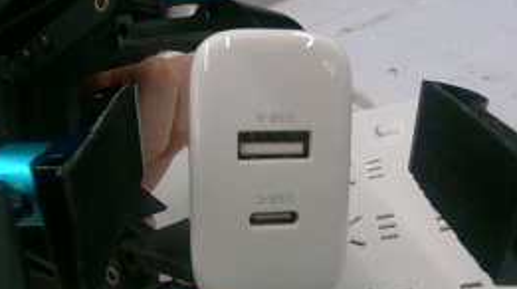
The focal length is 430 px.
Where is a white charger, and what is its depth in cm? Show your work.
Position in the image: (270, 74)
Opposite edges: (191, 168), (349, 168)
Apparent size = 349 − 191 = 158 px
True size ≈ 2.2 cm
Depth = focal length × true size ÷ apparent size = 430 × 2.2 ÷ 158 = 6.0 cm
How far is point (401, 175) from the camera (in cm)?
21.9
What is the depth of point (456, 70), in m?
0.34
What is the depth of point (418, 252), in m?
0.18
